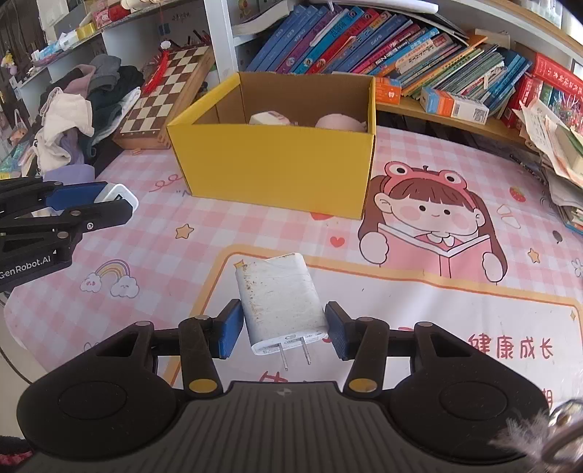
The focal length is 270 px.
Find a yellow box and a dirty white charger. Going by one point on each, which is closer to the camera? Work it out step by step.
Yellow box: at (276, 160), depth ≈ 28.3 cm
Dirty white charger: at (280, 297), depth ≈ 13.4 cm
Compare the depths: 13.4 < 28.3
Answer: dirty white charger
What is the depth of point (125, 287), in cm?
28.5
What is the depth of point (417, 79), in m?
0.439
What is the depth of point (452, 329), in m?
0.223
